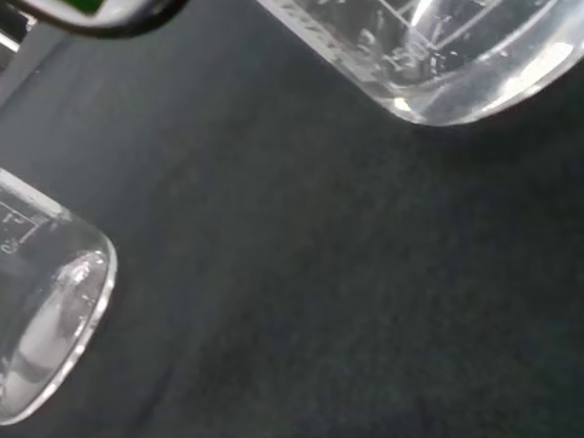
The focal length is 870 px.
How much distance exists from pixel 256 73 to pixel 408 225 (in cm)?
11.2

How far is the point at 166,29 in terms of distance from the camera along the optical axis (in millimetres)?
361

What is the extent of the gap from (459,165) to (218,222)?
0.080 meters

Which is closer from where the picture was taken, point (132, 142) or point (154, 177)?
point (154, 177)

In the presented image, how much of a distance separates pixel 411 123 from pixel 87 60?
330 millimetres

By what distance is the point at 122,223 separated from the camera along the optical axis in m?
0.267

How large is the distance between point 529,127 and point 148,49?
0.255 m

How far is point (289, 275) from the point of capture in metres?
0.172

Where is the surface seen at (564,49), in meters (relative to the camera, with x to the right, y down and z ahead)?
(0.041, -0.026, 0.135)

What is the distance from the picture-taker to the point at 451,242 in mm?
139

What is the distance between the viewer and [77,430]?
0.209 m

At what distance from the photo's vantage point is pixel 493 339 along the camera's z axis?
12.1 centimetres

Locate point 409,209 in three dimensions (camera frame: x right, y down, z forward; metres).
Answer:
(0.021, -0.002, 0.153)

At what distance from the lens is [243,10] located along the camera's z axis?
29.3 centimetres

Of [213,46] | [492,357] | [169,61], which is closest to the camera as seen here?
[492,357]

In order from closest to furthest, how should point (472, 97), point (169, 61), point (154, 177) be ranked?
point (472, 97) < point (154, 177) < point (169, 61)

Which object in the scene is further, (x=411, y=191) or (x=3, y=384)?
(x=3, y=384)

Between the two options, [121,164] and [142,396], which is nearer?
[142,396]

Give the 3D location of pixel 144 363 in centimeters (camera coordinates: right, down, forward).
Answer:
(-3.4, 3.4, 20.1)

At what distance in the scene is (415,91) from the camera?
147 mm

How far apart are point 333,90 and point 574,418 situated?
0.377ft

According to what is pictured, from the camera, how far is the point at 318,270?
16.4 cm
